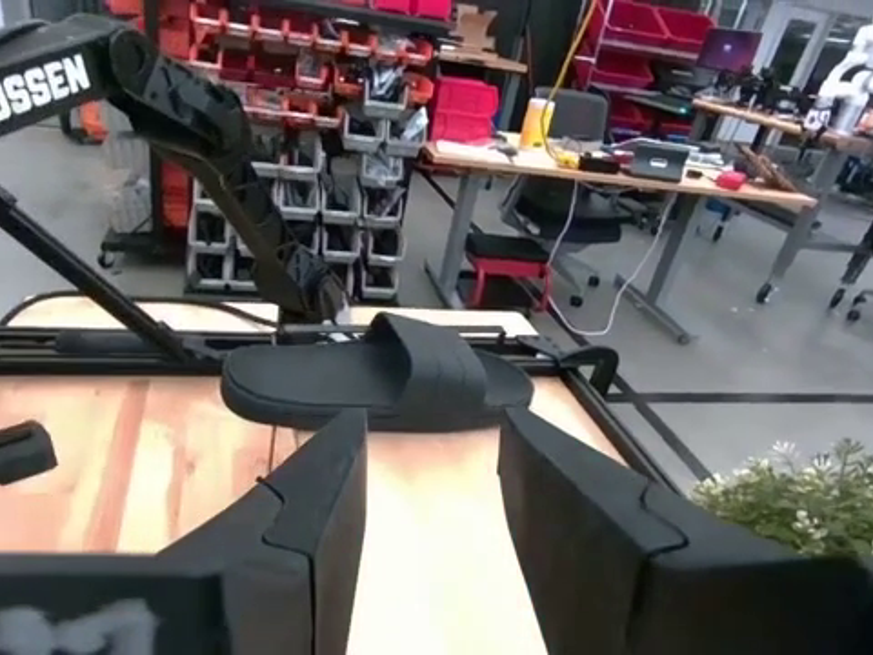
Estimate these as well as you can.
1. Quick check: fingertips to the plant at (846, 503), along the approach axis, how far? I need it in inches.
7.8 inches
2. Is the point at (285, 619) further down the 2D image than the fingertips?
Yes
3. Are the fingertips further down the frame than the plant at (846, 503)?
No
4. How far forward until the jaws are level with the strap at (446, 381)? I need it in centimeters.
28.9 centimeters
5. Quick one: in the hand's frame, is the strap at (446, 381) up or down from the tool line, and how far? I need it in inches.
5.0 inches down
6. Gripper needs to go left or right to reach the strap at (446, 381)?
Right
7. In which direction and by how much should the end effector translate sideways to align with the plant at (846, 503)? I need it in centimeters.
27.5 centimeters to the right
